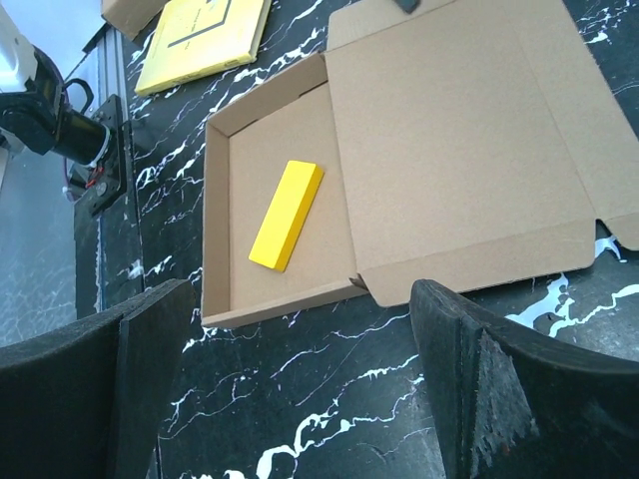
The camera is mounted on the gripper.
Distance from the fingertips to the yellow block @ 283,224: 6.1 inches.
